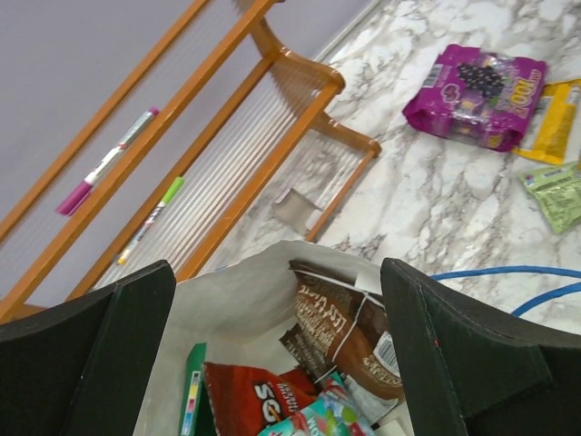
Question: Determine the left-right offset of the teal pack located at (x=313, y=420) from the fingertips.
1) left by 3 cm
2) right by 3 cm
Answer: 2)

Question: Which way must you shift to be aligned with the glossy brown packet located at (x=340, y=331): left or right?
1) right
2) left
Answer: 1)

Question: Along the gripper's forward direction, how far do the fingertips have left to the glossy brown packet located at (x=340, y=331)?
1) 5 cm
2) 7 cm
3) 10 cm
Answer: 2)

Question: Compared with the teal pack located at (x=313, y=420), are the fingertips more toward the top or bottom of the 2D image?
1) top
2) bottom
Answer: 1)

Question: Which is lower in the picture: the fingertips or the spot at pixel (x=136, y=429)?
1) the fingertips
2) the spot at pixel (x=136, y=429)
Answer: 2)

